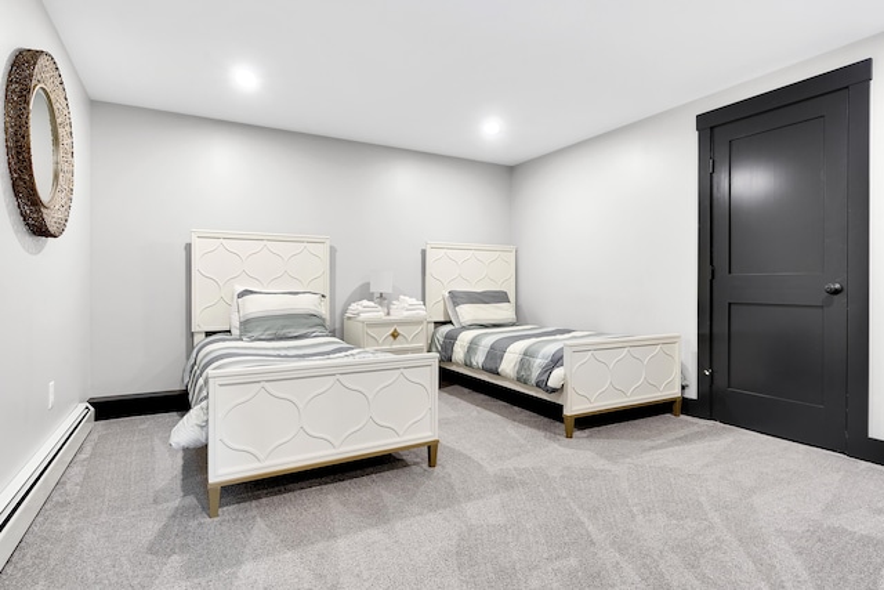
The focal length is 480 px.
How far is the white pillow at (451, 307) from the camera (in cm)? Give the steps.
Edges: (448, 290), (455, 326)
Real size ≈ 38.4 cm
Size in the image = √((455 - 448)² + (326 - 290)²) = 37 px
Depth = focal length · real size / size in the image = 480 · 38.4 / 37 = 498.2 cm
